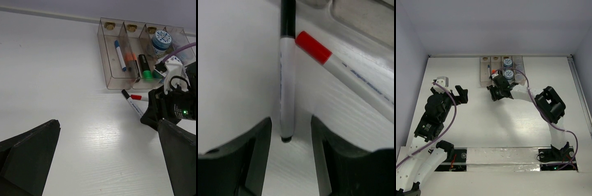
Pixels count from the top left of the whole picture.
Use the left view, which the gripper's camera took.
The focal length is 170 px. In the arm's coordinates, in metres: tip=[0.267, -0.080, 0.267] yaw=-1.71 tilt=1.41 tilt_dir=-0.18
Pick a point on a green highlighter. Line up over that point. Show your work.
Green highlighter: pixel (144, 66)
Going straight down, the gripper lands at: (83, 167)
Error right in the picture ≈ 0.169 m
Error up in the picture ≈ 0.314 m
Picture right, in the arm's axes = (cos(yaw), sin(yaw)) = (cos(-1.71), sin(-1.71)) = (-0.139, -0.990)
Picture up, in the arm's axes = (-sin(yaw), cos(yaw)) = (0.990, -0.139)
Move = error right × picture right + error up × picture up = 0.169 × (-0.139, -0.990) + 0.314 × (0.990, -0.139) = (0.287, -0.211) m
Goal = tip + move = (0.267, -0.080) + (0.287, -0.211) = (0.554, -0.291) m
Length of the move = √(0.287² + (-0.211)²) = 0.356 m
Lined up before moving (within 0.02 m)? 0.356 ≥ 0.02, so no
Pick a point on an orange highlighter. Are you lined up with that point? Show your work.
Orange highlighter: pixel (128, 59)
Going straight down, the gripper lands at: (83, 167)
Error right in the picture ≈ 0.109 m
Error up in the picture ≈ 0.316 m
Picture right, in the arm's axes = (cos(yaw), sin(yaw)) = (cos(-1.71), sin(-1.71)) = (-0.139, -0.990)
Picture up, in the arm's axes = (-sin(yaw), cos(yaw)) = (0.990, -0.139)
Move = error right × picture right + error up × picture up = 0.109 × (-0.139, -0.990) + 0.316 × (0.990, -0.139) = (0.298, -0.152) m
Goal = tip + move = (0.267, -0.080) + (0.298, -0.152) = (0.565, -0.232) m
Length of the move = √(0.298² + (-0.152)²) = 0.335 m
Lined up (within 0.02 m)? 0.335 ≥ 0.02, so no
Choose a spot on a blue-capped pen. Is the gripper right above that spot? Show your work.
Blue-capped pen: pixel (120, 55)
Going straight down, the gripper lands at: (83, 167)
Error right in the picture ≈ 0.088 m
Error up in the picture ≈ 0.349 m
Picture right, in the arm's axes = (cos(yaw), sin(yaw)) = (cos(-1.71), sin(-1.71)) = (-0.139, -0.990)
Picture up, in the arm's axes = (-sin(yaw), cos(yaw)) = (0.990, -0.139)
Move = error right × picture right + error up × picture up = 0.088 × (-0.139, -0.990) + 0.349 × (0.990, -0.139) = (0.333, -0.136) m
Goal = tip + move = (0.267, -0.080) + (0.333, -0.136) = (0.600, -0.216) m
Length of the move = √(0.333² + (-0.136)²) = 0.360 m
Lined up (within 0.02 m)? 0.360 ≥ 0.02, so no
